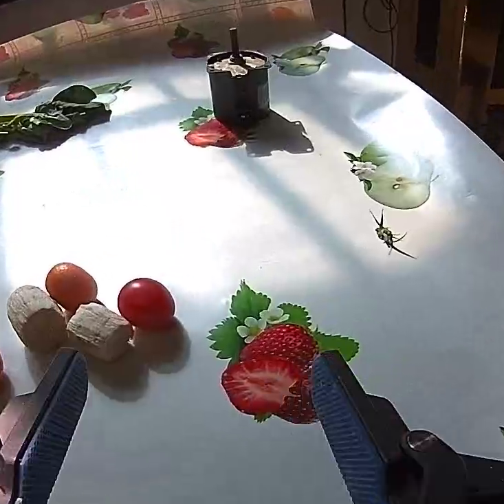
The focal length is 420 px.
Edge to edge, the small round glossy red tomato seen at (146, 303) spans 3.2cm.
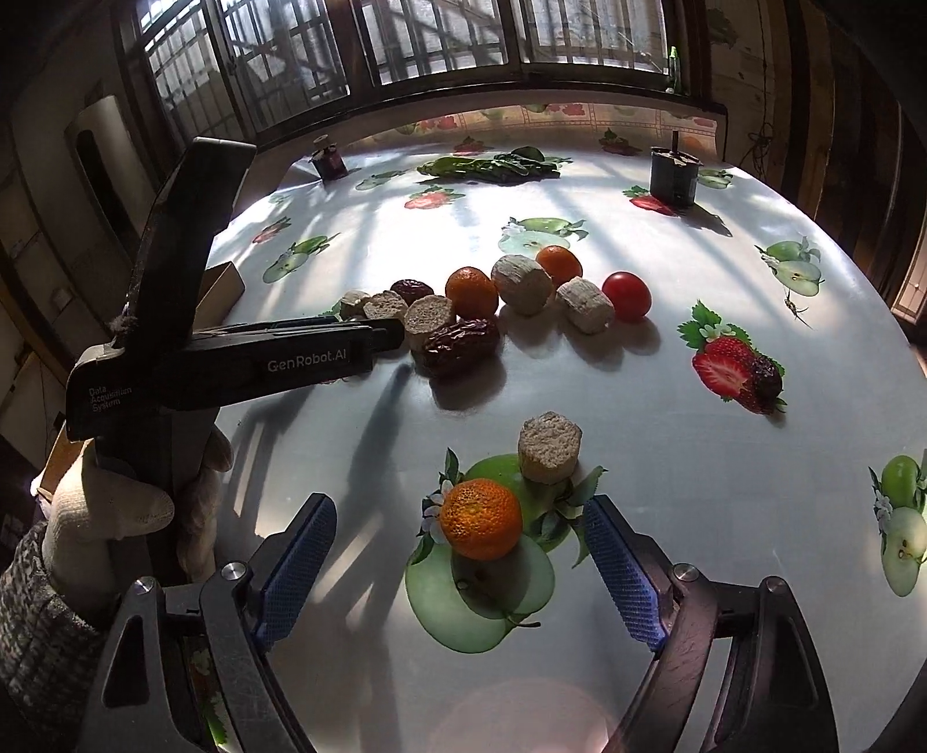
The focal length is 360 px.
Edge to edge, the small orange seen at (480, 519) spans 3.0cm.
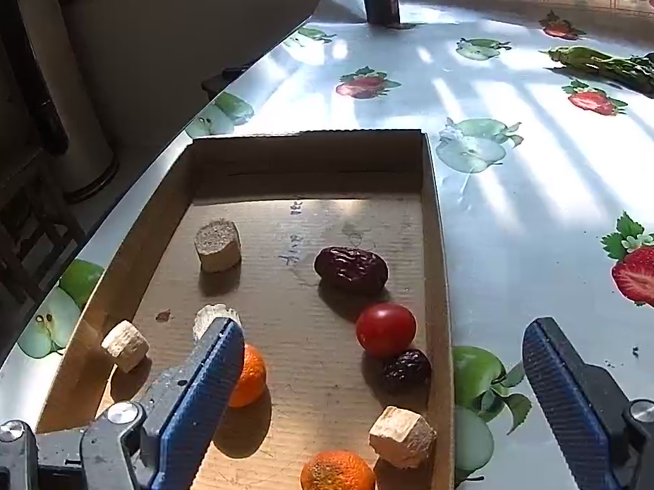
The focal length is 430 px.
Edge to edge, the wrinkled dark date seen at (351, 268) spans 3.0cm.
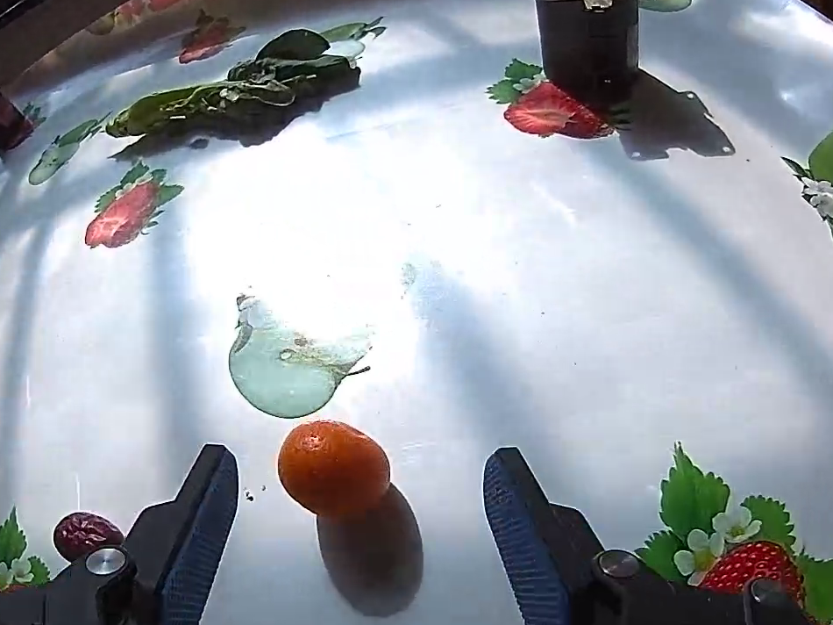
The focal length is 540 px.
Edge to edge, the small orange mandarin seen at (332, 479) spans 3.4cm.
